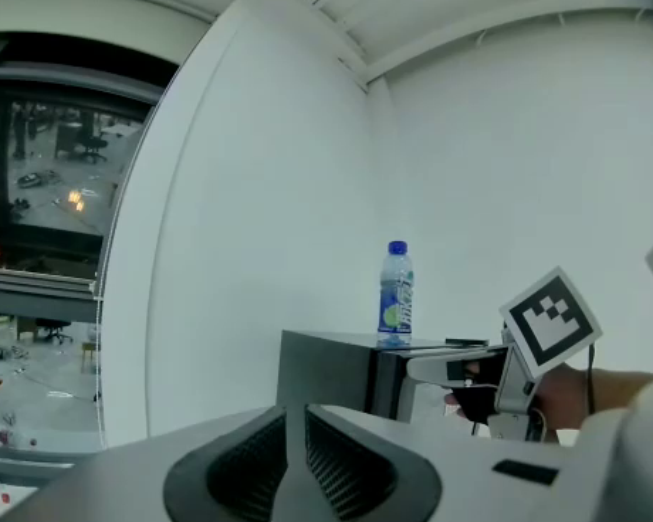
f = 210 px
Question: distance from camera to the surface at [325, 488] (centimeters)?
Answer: The surface at [325, 488] is at a depth of 7.0 cm.

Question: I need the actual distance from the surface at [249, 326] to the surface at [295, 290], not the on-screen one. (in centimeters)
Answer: A straight line from the surface at [249, 326] to the surface at [295, 290] would be 19.1 cm long.

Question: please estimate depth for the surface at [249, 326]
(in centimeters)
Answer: As far as I can tell, the surface at [249, 326] is 51.7 cm from the camera.

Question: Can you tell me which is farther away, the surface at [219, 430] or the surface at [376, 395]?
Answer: When the surface at [219, 430] and the surface at [376, 395] are compared by camera distance, the farther is the surface at [376, 395].

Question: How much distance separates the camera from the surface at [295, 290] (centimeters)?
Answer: As far as I can tell, the surface at [295, 290] is 65.1 cm from the camera.

